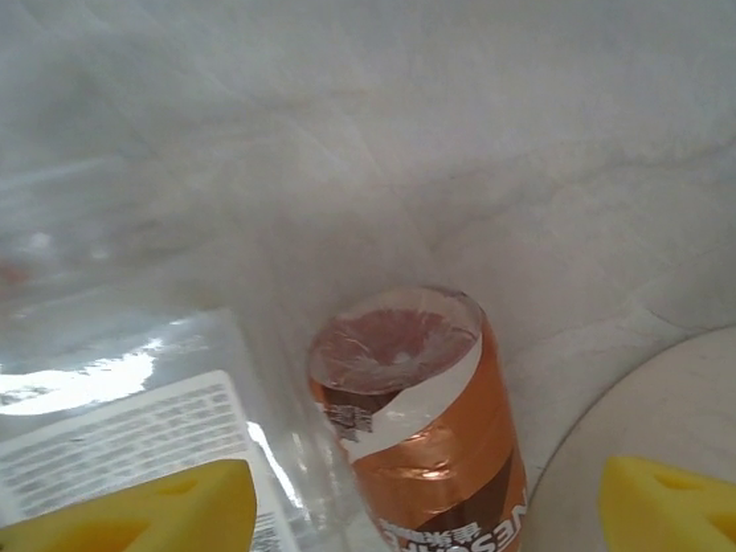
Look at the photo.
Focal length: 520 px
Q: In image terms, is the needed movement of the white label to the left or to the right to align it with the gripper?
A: Right
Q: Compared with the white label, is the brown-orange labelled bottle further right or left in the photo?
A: Right
